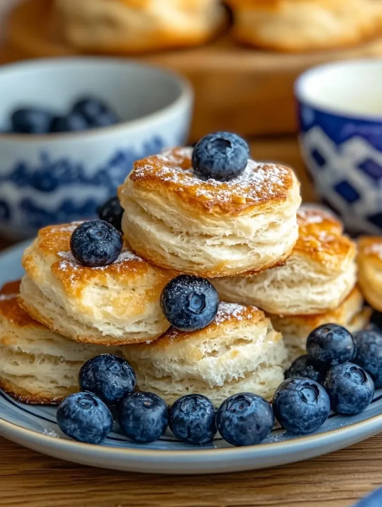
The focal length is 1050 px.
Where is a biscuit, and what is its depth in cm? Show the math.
Pixel: (210, 216)
Endpoints: (123, 207), (297, 224)
Apparent span = √((297 - 123)² + (224 - 207)²) = 175 px
Real span ≈ 5.2 cm
Distance = focal length · real span / apparent span = 1050 · 5.2 / 175 = 31.2 cm
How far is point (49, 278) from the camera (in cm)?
31.3
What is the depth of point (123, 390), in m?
0.306
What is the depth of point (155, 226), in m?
0.315
